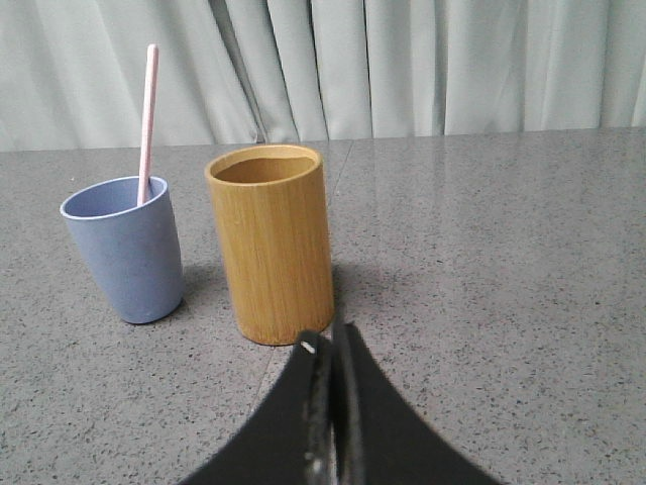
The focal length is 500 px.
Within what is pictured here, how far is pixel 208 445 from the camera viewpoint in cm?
30.0

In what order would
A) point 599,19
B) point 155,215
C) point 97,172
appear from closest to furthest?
point 155,215
point 599,19
point 97,172

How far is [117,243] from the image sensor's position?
36.4cm

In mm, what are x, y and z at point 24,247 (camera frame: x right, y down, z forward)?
(-332, 18, 564)

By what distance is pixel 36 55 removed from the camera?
0.823 meters

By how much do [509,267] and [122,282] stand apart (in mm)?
320

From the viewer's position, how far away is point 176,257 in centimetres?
41.0

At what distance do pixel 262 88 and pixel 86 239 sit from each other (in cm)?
46.9

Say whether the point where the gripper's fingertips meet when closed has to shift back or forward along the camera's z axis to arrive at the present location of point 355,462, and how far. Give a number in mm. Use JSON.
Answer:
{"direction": "back", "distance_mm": 50}

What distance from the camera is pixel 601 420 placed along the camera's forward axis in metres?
0.288

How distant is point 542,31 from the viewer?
0.671 meters

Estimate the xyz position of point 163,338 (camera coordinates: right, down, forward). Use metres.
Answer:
(-0.123, 0.085, 0.393)

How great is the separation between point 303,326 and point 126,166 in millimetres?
525

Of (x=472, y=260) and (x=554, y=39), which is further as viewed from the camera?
(x=554, y=39)

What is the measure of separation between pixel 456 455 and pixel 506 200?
519 mm

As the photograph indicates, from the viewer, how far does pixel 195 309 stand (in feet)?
1.388

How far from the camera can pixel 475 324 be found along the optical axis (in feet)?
1.217

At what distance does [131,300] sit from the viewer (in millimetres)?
395

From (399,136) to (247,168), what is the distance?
43.9 cm

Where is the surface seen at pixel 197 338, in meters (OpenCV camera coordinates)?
(-0.095, 0.084, 0.389)

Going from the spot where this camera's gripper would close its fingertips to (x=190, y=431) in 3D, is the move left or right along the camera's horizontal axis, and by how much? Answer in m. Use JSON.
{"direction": "left", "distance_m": 0.083}

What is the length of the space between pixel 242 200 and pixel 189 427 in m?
0.147

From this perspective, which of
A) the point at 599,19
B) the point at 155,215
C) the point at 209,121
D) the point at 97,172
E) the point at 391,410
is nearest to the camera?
the point at 391,410

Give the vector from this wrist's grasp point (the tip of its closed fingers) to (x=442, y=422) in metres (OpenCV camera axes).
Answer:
(0.070, 0.082, 0.181)

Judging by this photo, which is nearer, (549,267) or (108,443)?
(108,443)

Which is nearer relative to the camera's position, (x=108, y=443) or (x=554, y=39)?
(x=108, y=443)

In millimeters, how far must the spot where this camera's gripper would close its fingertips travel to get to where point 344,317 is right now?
277
